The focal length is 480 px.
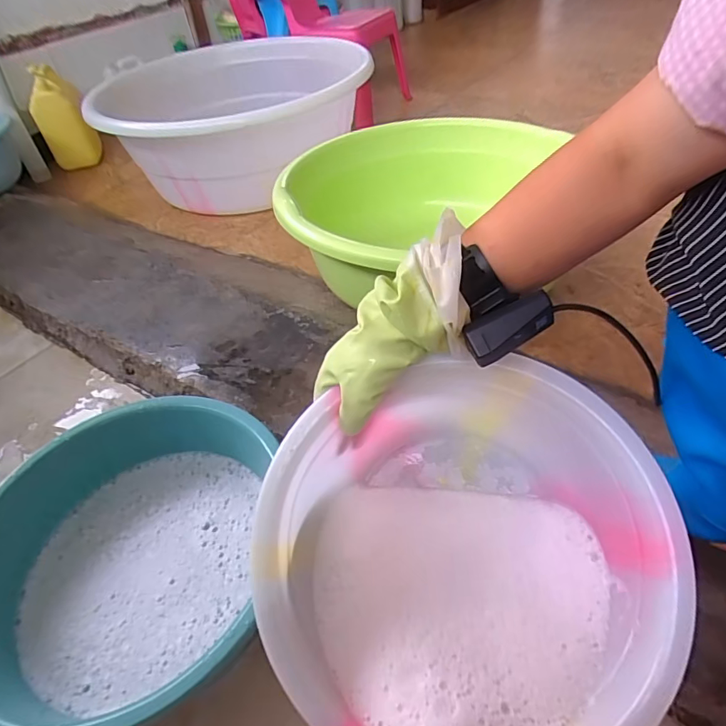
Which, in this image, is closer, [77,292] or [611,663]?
[611,663]

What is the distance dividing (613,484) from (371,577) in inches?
9.32

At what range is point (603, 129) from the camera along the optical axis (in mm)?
330

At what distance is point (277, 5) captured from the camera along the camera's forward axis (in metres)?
1.60

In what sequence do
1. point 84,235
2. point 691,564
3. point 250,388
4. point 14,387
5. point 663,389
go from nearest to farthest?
1. point 691,564
2. point 663,389
3. point 250,388
4. point 14,387
5. point 84,235

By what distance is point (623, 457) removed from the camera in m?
0.40

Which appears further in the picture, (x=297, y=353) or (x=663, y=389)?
(x=297, y=353)

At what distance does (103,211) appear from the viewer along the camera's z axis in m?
1.32

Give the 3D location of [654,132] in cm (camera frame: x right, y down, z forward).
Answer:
(18.4, -14.5, 30.5)

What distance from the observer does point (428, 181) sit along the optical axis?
110.1 centimetres

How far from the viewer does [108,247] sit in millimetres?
1086

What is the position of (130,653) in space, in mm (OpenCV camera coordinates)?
(-229, 285, 472)

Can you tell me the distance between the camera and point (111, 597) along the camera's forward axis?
1.677 feet

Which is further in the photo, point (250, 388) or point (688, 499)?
point (250, 388)

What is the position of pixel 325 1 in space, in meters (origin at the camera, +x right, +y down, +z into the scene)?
(-0.140, -1.336, 1.780)

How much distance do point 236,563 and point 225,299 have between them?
513mm

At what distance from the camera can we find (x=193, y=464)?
0.62 metres

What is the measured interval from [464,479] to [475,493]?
1.8 cm

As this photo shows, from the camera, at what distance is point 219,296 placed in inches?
35.54

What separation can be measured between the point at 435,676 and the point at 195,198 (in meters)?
1.20

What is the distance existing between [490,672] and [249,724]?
0.778 feet

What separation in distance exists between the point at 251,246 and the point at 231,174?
175 mm

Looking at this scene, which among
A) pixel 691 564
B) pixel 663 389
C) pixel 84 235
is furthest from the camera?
pixel 84 235
